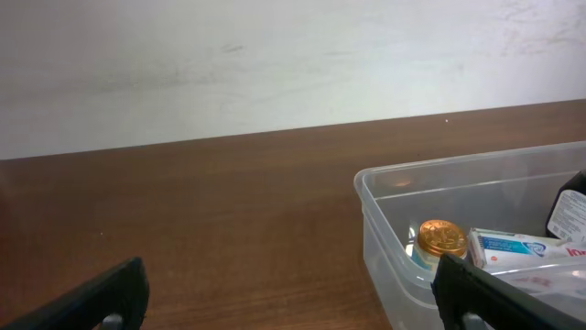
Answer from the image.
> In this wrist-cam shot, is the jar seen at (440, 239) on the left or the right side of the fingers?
Right, no doubt.
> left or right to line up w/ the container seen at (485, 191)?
Looks like right.
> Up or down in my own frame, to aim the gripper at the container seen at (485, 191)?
You'd move down.
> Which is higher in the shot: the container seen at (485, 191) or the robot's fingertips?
In the shot, the container seen at (485, 191) appears higher than the robot's fingertips.
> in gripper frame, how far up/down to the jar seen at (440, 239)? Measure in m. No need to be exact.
Move 0.10 m down.
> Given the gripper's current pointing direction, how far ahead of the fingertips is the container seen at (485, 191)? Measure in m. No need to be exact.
0.19 m in the pointing direction.
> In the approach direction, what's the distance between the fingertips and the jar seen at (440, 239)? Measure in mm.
Something like 134 mm.
